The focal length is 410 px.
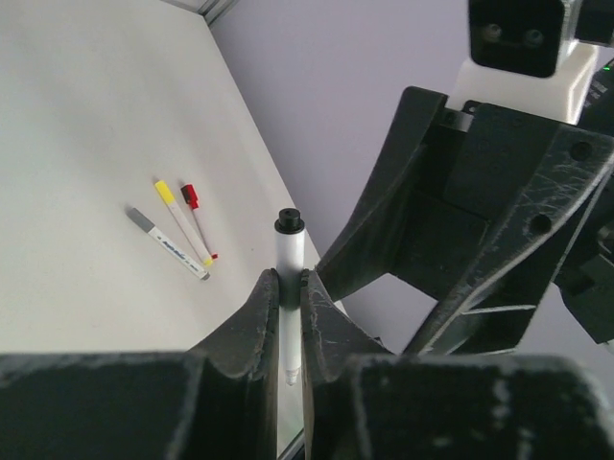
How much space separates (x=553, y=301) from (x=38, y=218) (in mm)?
703

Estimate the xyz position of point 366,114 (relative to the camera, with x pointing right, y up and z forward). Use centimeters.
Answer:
(10.4, 20.2, 72.3)

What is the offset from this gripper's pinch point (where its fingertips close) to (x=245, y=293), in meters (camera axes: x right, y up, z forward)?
(-0.079, -0.069, 0.413)

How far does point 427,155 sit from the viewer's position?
20.3 cm

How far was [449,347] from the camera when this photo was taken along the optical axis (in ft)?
0.55

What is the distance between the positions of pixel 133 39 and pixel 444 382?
69.0 centimetres

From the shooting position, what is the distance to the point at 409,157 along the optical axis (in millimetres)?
195

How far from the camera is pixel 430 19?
64.9cm

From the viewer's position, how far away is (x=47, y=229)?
1.262 feet

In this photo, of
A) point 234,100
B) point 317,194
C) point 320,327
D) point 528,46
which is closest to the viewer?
point 320,327

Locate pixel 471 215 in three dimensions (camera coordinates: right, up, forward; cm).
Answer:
(7.9, 0.7, 20.0)

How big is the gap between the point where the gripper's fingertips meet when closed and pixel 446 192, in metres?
0.10

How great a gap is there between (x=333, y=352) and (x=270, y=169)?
683 mm

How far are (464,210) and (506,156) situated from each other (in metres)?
0.03

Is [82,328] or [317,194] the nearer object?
[82,328]

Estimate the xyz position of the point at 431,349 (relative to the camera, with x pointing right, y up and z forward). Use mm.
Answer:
(45, -44, 151)

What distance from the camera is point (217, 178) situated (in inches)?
24.27

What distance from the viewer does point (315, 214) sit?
0.81 metres

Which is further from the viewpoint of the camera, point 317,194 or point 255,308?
point 317,194

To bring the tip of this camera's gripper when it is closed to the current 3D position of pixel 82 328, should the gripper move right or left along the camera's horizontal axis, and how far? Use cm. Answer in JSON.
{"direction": "left", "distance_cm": 20.2}

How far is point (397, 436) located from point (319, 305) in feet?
0.26

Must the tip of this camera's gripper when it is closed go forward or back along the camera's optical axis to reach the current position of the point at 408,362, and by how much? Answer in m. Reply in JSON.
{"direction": "back", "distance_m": 0.115}

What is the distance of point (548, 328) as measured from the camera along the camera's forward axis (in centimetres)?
65.7

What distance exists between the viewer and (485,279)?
156mm

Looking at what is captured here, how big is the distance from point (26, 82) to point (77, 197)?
0.14 metres

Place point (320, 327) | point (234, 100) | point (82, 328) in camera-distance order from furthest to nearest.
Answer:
point (234, 100)
point (82, 328)
point (320, 327)

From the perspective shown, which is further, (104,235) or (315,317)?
(104,235)
